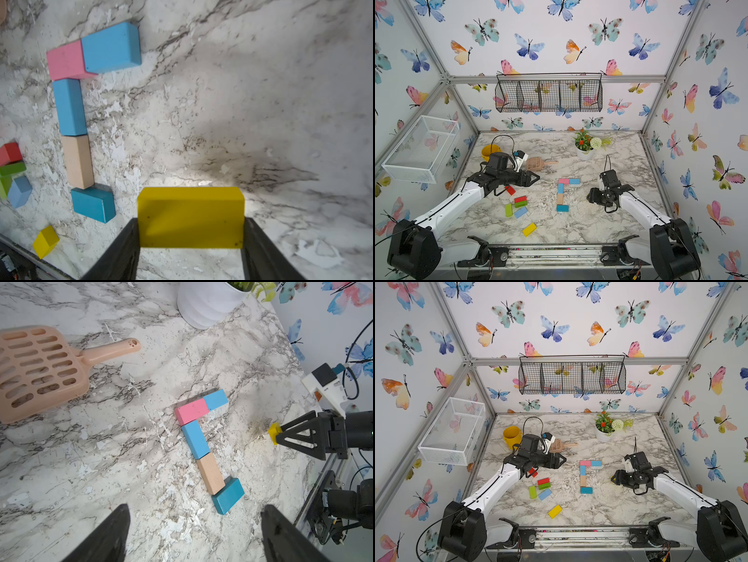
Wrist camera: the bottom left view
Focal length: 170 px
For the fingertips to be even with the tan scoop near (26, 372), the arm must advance 0.122 m.
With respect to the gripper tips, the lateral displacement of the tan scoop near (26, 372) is 0.186 m to the left.
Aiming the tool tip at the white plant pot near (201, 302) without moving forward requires 0.013 m to the right and 0.124 m up.
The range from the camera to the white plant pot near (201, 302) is 0.305 m.
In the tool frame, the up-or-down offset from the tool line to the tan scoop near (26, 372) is 0.045 m up.
